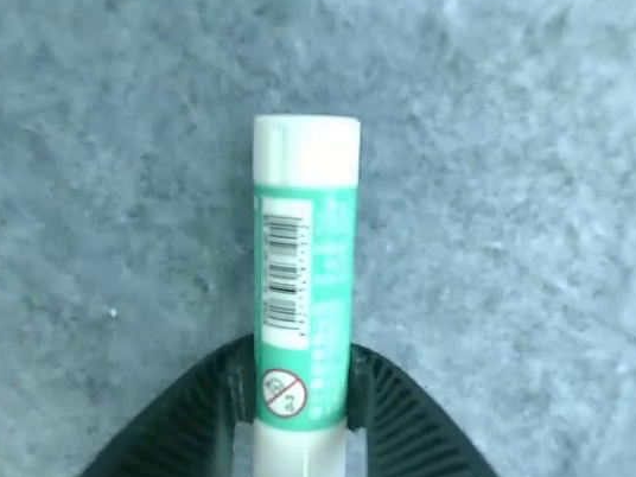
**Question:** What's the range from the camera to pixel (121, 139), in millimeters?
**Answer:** approximately 125 millimeters

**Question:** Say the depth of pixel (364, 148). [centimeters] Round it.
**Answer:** approximately 12 centimeters

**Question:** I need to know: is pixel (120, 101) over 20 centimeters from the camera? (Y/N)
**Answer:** N

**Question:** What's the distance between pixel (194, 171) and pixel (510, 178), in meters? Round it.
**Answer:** approximately 0.07 meters

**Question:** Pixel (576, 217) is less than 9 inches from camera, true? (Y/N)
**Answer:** Y

